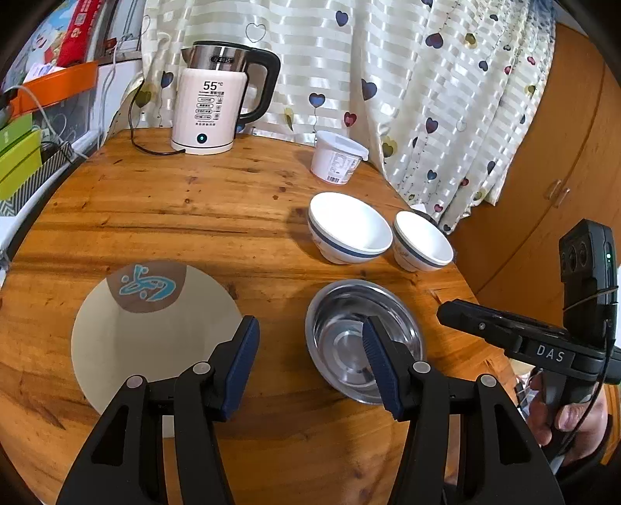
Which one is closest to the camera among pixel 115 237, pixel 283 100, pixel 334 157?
pixel 115 237

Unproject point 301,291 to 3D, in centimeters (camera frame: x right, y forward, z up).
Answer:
(-0.8, 26.6, -3.5)

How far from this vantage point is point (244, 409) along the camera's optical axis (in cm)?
16.0

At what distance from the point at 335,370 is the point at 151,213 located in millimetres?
296

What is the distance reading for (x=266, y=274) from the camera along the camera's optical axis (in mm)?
266

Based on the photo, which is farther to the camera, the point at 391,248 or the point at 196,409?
the point at 391,248

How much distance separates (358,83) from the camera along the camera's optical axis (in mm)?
521

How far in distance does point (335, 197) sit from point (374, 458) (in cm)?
30.9

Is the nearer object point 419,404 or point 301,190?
point 419,404

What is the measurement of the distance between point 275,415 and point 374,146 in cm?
68.3

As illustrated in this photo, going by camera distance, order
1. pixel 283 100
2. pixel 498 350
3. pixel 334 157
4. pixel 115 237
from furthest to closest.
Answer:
pixel 283 100 > pixel 334 157 > pixel 498 350 > pixel 115 237

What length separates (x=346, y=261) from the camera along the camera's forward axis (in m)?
0.274

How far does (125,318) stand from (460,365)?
387 mm

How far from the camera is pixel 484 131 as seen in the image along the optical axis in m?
0.641

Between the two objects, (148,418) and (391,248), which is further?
(391,248)

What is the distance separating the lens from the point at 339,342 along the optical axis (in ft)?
0.761

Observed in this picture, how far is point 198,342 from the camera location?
16.3 centimetres

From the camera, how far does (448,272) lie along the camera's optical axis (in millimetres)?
405

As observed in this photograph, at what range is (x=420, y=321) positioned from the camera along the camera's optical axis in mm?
292

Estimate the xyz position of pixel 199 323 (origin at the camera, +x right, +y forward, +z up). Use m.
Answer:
(-0.088, 0.173, -0.050)

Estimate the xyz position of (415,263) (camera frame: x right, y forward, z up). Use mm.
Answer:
(152, 316, -4)

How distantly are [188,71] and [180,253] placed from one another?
0.355 metres

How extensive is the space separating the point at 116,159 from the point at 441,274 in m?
0.668
